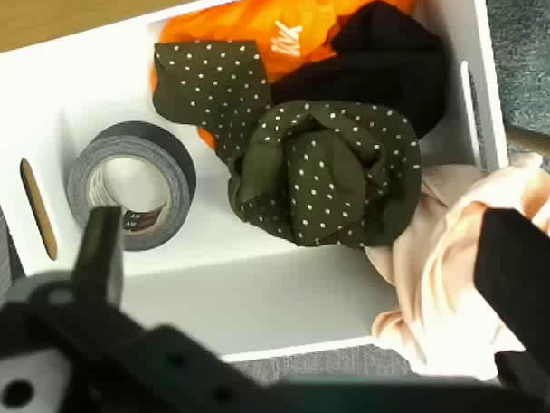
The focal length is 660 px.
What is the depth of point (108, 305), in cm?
11.2
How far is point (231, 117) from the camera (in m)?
0.617
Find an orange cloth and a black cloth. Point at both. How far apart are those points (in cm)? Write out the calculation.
Orange cloth: at (293, 13), depth ≈ 55.0 cm
Black cloth: at (382, 72), depth ≈ 53.7 cm
Offset in the image plane ≈ 8.6 cm
Depth offset = 55.0 - 53.7 = 1.3 cm
Total distance = √(offset in the image plane² + depth offset²) = √(8.6² + 1.3²) = 8.7 cm
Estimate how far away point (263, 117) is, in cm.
56.6
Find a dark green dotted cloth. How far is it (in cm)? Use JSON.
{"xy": [329, 170], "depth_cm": 55.0}
